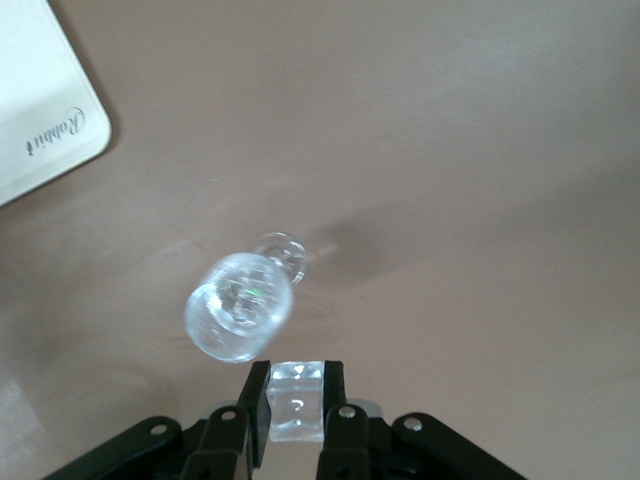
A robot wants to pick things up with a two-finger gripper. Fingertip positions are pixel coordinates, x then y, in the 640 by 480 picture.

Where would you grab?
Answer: [[200, 269], [285, 336]]

